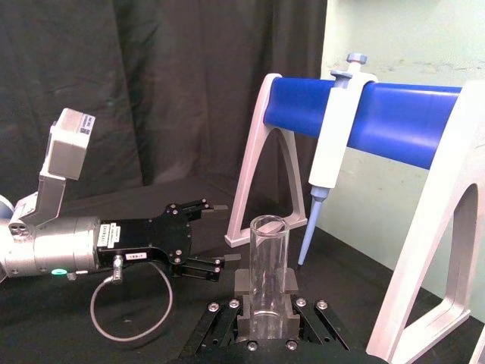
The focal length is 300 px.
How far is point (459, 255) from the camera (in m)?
0.314
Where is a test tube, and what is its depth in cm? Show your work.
Pixel: (265, 318)
Edge pixels: (249, 277), (285, 277)
Size in pixels = 285 − 249 = 36 px
Actual size ≈ 1.7 cm
Distance = focal length × actual size / size in pixels = 300 × 1.7 / 36 = 14.2 cm
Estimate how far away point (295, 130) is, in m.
0.402
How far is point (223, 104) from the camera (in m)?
0.775
